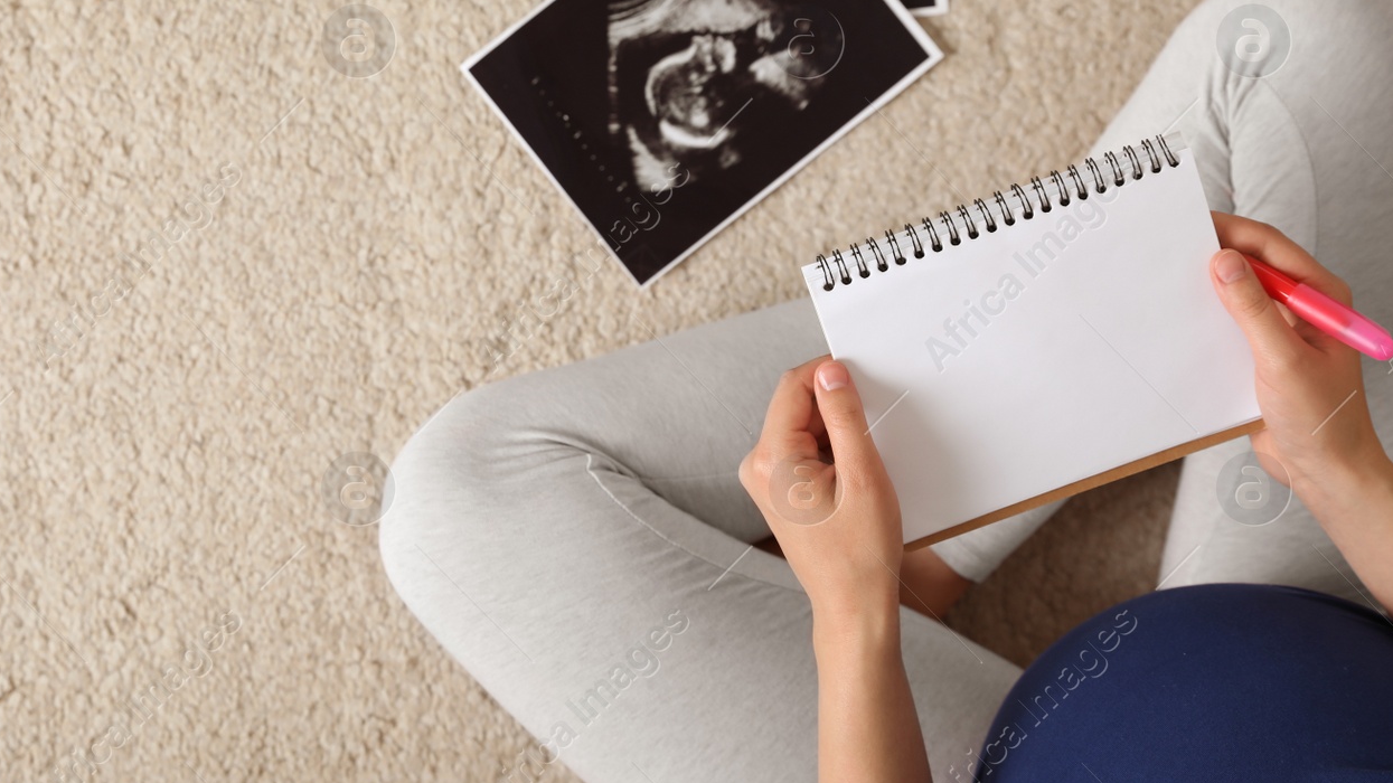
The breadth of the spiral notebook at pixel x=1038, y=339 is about 18 cm.
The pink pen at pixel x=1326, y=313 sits 60 cm from the camera.
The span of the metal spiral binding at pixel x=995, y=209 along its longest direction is 19 cm.
